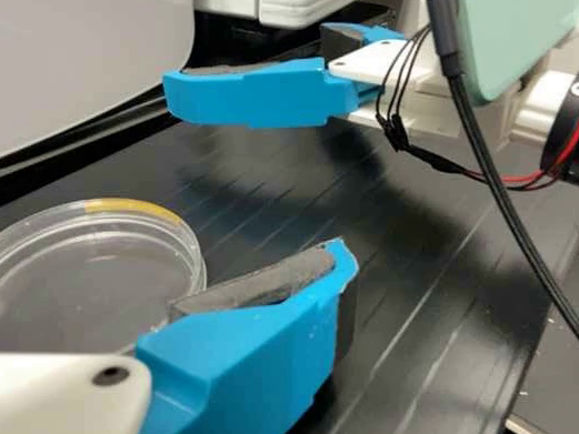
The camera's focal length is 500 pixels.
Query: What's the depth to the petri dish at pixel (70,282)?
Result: Estimated at 23.1 centimeters.
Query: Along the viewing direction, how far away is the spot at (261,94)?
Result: 28.5 centimeters or so.
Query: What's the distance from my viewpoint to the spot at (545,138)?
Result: About 23.4 centimeters from the camera.
